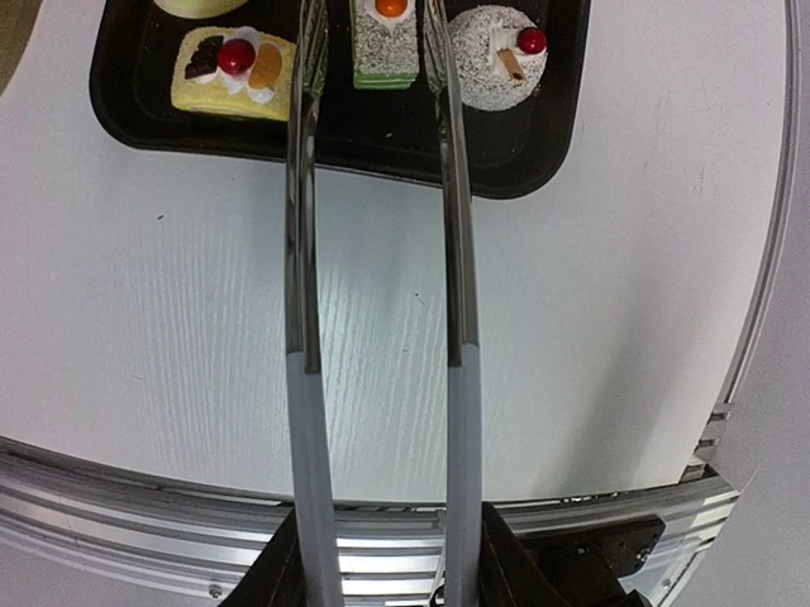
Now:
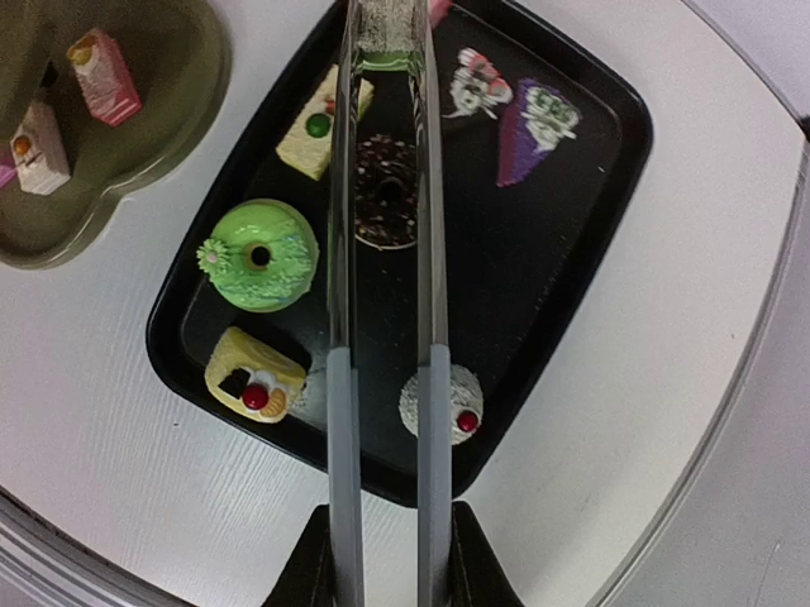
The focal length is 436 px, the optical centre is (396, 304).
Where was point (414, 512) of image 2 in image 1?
[509, 226]
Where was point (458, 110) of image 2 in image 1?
out of view
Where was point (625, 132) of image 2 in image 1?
out of view
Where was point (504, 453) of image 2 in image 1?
[588, 116]
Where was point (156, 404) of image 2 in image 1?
[130, 200]
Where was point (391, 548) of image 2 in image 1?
[496, 293]
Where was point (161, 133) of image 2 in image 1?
out of view
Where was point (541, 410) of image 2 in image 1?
[608, 56]
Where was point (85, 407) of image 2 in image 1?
[53, 259]
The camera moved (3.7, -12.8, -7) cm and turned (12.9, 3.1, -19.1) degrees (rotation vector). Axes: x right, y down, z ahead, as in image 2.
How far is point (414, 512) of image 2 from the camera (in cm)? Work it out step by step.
Same point in image 1: (509, 226)
Lens distortion: too large to triangulate
Estimated depth ≈ 30.3 cm
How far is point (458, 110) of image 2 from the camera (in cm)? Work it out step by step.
Same point in image 1: out of view, so can't triangulate
Estimated depth ≈ 24.1 cm
